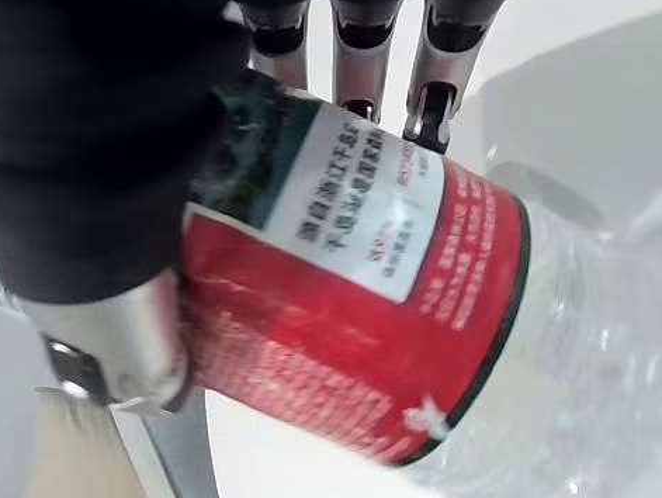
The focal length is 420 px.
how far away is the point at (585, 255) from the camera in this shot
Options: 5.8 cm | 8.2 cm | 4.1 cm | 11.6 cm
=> 11.6 cm
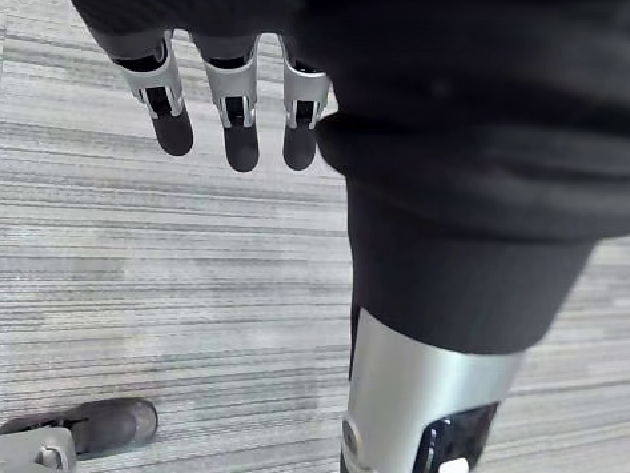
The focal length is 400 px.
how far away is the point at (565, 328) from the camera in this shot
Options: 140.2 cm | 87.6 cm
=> 87.6 cm
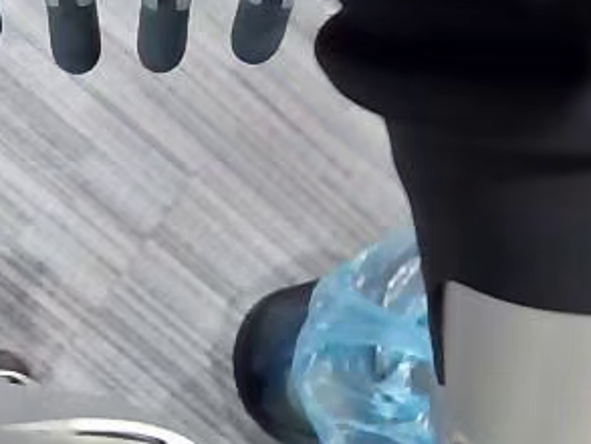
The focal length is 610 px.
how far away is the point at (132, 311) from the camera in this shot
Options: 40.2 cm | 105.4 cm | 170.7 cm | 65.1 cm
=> 65.1 cm
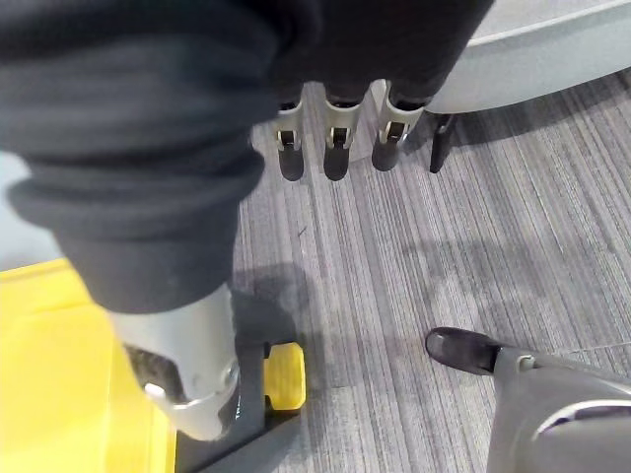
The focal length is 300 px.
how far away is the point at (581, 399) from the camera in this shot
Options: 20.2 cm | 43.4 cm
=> 20.2 cm
